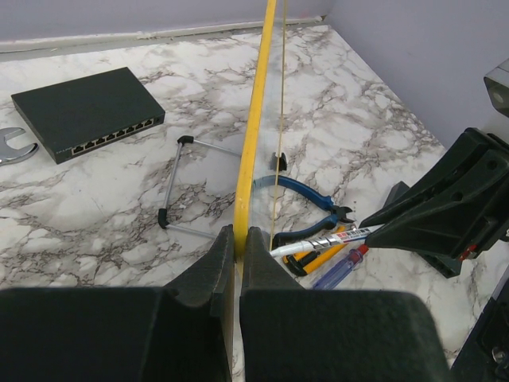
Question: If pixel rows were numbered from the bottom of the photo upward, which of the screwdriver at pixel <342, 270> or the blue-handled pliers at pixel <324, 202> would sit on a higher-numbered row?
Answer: the blue-handled pliers

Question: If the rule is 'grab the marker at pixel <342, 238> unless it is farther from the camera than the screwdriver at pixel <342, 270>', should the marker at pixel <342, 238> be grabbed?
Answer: yes

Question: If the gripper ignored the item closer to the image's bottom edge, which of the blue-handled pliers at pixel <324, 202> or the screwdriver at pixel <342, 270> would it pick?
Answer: the blue-handled pliers

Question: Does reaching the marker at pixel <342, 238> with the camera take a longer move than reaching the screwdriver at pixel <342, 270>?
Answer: no

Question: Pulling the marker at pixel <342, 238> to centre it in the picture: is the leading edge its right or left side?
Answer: left

